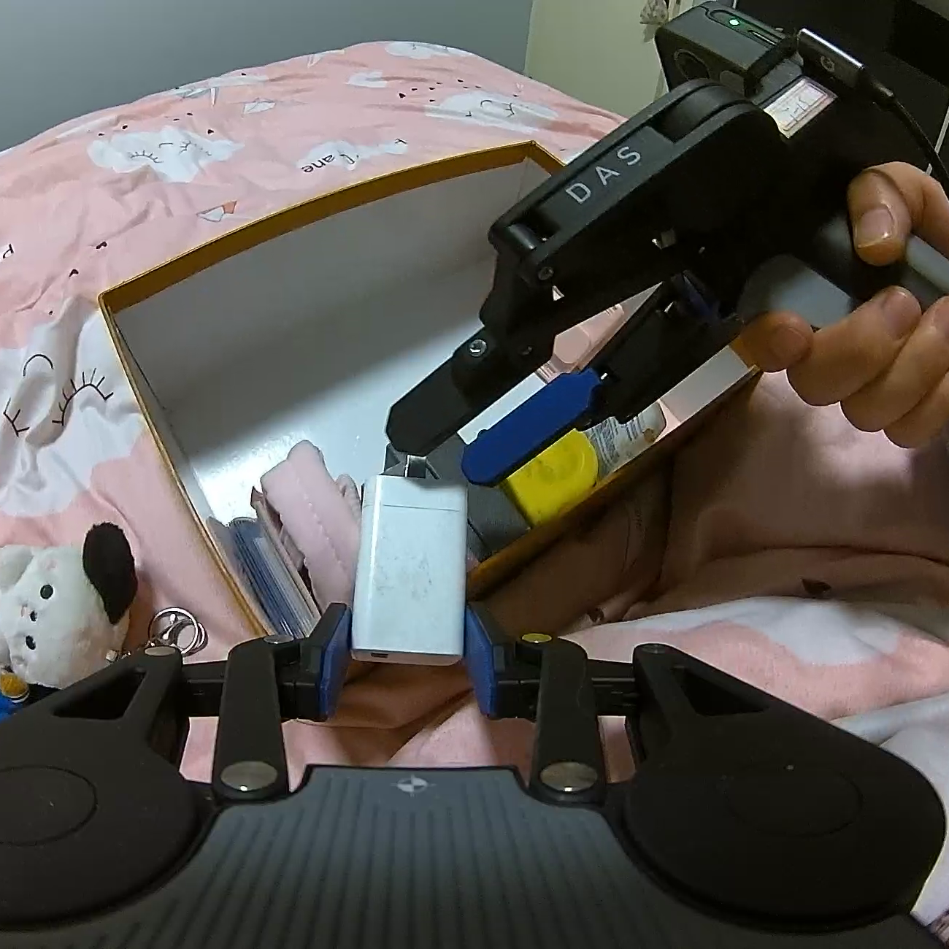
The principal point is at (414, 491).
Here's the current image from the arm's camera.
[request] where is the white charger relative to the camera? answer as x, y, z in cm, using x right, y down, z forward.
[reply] (-0.1, 2.4, 14.4)
